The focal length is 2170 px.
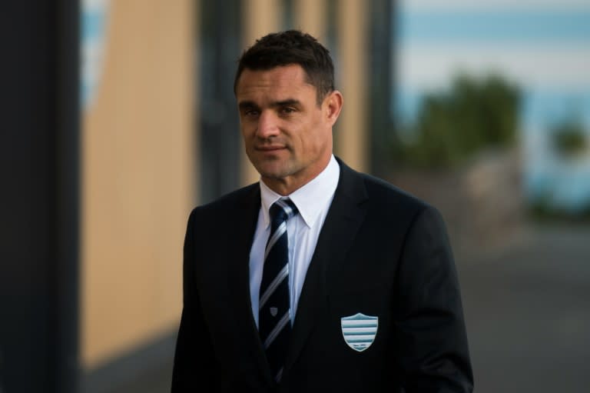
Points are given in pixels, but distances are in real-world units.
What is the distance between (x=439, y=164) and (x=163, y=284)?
1336 centimetres

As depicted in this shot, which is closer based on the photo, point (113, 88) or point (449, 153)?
point (113, 88)

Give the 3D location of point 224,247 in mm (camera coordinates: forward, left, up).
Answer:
(4109, 133, -96)

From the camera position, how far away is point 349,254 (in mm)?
3918

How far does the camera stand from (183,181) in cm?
1428

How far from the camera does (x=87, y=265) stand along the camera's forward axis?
11.2 meters

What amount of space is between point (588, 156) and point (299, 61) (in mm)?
33636

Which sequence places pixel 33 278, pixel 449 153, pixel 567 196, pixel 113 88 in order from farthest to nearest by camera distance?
pixel 567 196
pixel 449 153
pixel 113 88
pixel 33 278

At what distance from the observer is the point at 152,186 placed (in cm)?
1322

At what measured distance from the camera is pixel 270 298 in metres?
3.93

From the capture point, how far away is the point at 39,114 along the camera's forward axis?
9055 millimetres

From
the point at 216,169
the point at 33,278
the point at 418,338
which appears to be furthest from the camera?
the point at 216,169

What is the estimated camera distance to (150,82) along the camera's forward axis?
13047mm

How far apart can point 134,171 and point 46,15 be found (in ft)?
11.7

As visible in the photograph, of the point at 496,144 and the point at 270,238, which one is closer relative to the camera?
the point at 270,238

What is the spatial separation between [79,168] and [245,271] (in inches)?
209

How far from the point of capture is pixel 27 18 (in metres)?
8.88

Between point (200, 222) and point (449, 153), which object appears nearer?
point (200, 222)

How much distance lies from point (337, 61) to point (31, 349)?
15.2 meters

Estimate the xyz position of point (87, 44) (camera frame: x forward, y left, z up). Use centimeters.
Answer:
(1106, 106, 77)

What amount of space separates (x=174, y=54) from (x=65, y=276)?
191 inches

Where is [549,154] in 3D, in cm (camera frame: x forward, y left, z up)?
(3697, -434, 71)

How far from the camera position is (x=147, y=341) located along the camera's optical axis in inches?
516
